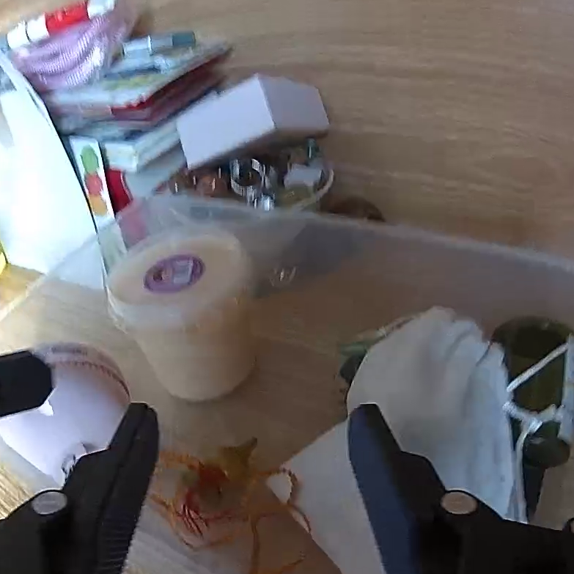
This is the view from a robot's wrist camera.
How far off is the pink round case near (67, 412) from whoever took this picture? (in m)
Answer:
about 0.169 metres
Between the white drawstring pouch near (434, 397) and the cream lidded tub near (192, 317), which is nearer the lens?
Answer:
the white drawstring pouch
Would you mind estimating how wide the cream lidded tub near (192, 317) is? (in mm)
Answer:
about 63 millimetres
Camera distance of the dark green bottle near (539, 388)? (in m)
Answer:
about 0.134 metres
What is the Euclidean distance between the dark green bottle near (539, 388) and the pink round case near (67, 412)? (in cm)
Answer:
about 17.8 centimetres
